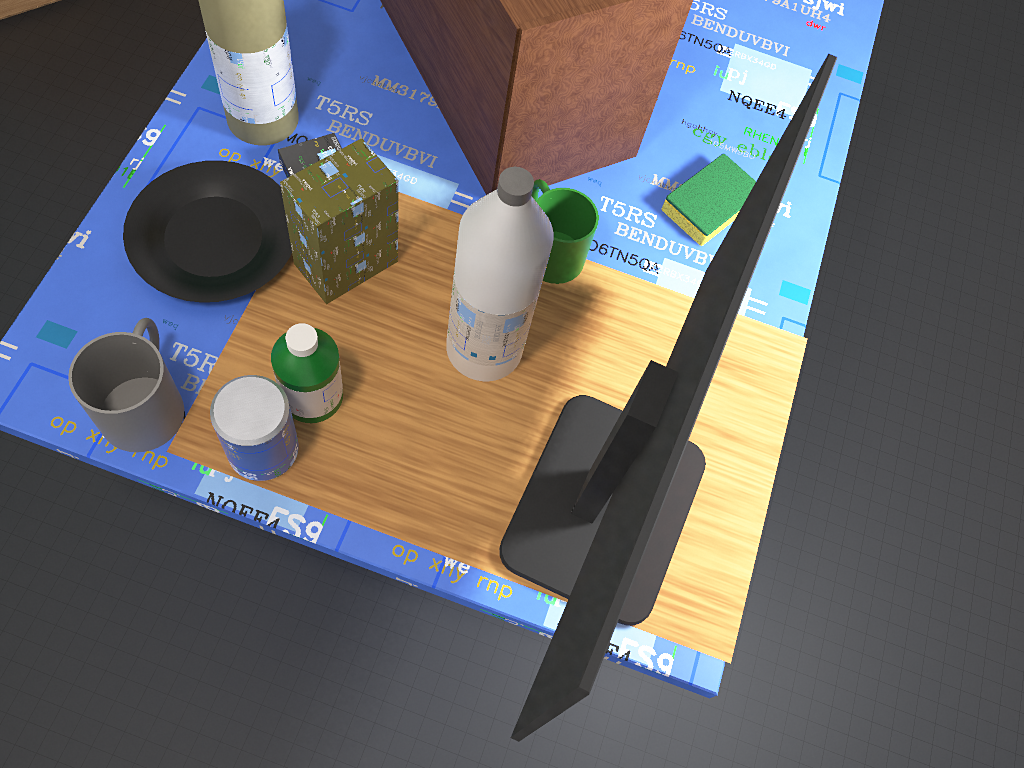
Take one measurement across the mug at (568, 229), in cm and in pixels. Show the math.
Physical size ≈ 10.5 cm
Edges: (562, 187), (575, 277)
Size in pixels = √((575 - 562)² + (277 - 187)²) = 91 px
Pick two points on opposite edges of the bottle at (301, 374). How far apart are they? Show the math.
Physical size ≈ 6.3 cm
Edges: (276, 381), (339, 365)
Size in pixels = √((339 - 276)² + (381 - 365)²) = 65 px
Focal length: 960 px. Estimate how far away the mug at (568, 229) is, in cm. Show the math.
Distance = focal length · physical size / size in pixels = 960 · 10.5 / 91 = 110.8 cm
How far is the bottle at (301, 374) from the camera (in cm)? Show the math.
Distance = focal length · physical size / size in pixels = 960 · 6.3 / 65 = 93.0 cm
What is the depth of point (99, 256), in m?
1.087
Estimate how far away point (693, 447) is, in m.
1.060
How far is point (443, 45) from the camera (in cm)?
113.1
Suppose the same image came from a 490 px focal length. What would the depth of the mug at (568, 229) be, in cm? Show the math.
Distance = focal length · physical size / size in pixels = 490 · 10.5 / 91 = 56.5 cm
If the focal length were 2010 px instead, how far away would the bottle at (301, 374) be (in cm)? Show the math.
Distance = focal length · physical size / size in pixels = 2010 · 6.3 / 65 = 194.8 cm
